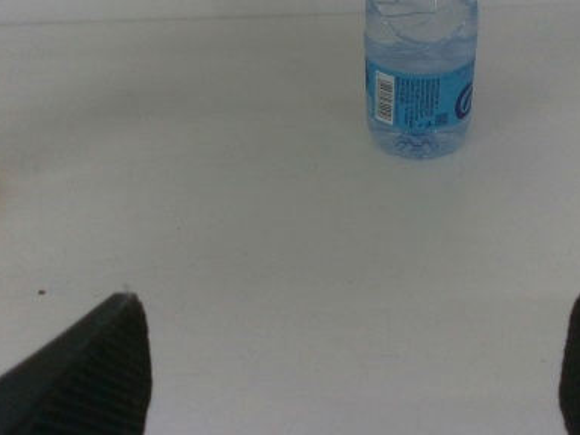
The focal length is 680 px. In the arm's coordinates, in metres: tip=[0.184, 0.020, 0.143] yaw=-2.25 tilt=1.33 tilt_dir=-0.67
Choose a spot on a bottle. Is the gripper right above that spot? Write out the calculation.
Bottle: at (422, 5)
Spot straight below the gripper: below the image
Gap right in the image ≈ 0.044 m
Gap up in the image ≈ 0.268 m
Image right, in the arm's axes = (cos(yaw), sin(yaw)) = (cos(-2.25), sin(-2.25)) = (-0.628, -0.778)
Image up, in the arm's axes = (-sin(yaw), cos(yaw)) = (0.778, -0.628)
Move = gap right * image right + gap up * image up = 0.044 * (-0.628, -0.778) + 0.268 * (0.778, -0.628) = (0.181, -0.203) m
New position = tip + move = (0.184, 0.020) + (0.181, -0.203) = (0.365, -0.183) m
Distance to move = sqrt(0.181^2 + (-0.203)^2) = 0.272 m
Lined up (within 0.02 m)? 0.272 >= 0.02, so no
